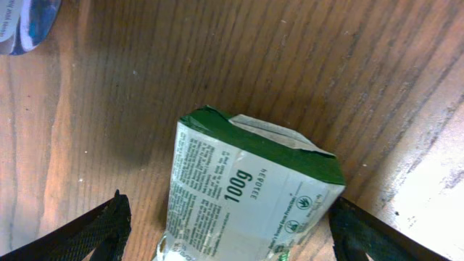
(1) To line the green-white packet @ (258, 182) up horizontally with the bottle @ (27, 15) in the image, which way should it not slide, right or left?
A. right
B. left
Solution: A.
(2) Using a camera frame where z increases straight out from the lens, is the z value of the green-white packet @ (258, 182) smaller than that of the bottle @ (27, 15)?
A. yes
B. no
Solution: A.
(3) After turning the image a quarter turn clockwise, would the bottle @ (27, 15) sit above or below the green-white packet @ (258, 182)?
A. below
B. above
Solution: B.
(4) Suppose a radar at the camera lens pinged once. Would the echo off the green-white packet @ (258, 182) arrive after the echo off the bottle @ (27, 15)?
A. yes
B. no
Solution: B.
